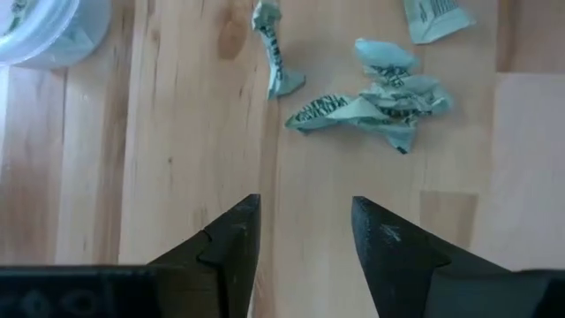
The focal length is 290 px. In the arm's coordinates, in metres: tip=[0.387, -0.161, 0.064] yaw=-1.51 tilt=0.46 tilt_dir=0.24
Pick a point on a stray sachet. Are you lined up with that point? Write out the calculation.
Stray sachet: pixel (436, 17)
Going straight down, the gripper lands at: (311, 204)
Error right in the picture ~ 0.072 m
Error up in the picture ~ 0.105 m
Picture right, in the arm's axes = (cos(yaw), sin(yaw)) = (cos(-1.51), sin(-1.51)) = (0.061, -0.998)
Picture up, in the arm's axes = (-sin(yaw), cos(yaw)) = (0.998, 0.061)
Move = error right * picture right + error up * picture up = 0.072 * (0.061, -0.998) + 0.105 * (0.998, 0.061) = (0.109, -0.065) m
Goal = tip + move = (0.387, -0.161) + (0.109, -0.065) = (0.496, -0.226) m
Distance to move = sqrt(0.109**2 + (-0.065)**2) = 0.127 m
Lined up (within 0.02 m)? 0.127 >= 0.02, so no
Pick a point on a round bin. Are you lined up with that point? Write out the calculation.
Round bin: pixel (56, 29)
Going straight down, the gripper lands at: (311, 204)
Error right in the picture ~ -0.127 m
Error up in the picture ~ 0.089 m
Picture right, in the arm's axes = (cos(yaw), sin(yaw)) = (cos(-1.51), sin(-1.51)) = (0.061, -0.998)
Picture up, in the arm's axes = (-sin(yaw), cos(yaw)) = (0.998, 0.061)
Move = error right * picture right + error up * picture up = -0.127 * (0.061, -0.998) + 0.089 * (0.998, 0.061) = (0.081, 0.132) m
Goal = tip + move = (0.387, -0.161) + (0.081, 0.132) = (0.468, -0.029) m
Distance to move = sqrt(0.081**2 + 0.132**2) = 0.155 m
Lined up (within 0.02 m)? 0.155 >= 0.02, so no
